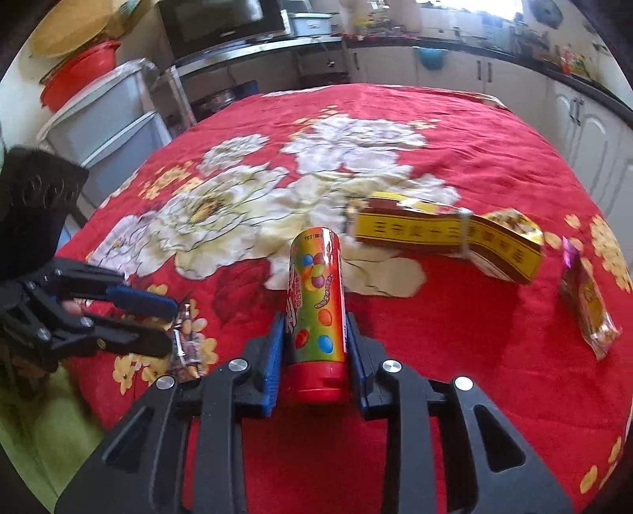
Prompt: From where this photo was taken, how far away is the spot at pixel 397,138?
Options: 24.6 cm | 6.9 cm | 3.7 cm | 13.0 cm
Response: 24.6 cm

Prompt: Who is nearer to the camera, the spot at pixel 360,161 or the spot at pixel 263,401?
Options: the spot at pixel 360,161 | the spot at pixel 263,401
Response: the spot at pixel 263,401

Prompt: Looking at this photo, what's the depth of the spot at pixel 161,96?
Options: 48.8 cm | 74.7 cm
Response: 48.8 cm

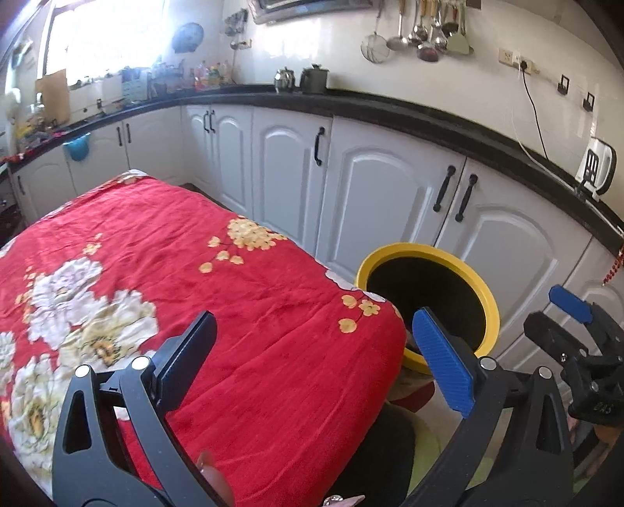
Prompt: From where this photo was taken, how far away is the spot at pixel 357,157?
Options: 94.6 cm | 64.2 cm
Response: 64.2 cm

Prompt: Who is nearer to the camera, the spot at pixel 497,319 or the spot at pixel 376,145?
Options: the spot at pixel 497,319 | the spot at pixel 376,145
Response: the spot at pixel 497,319

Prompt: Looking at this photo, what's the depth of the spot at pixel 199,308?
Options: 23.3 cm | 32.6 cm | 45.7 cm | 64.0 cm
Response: 23.3 cm

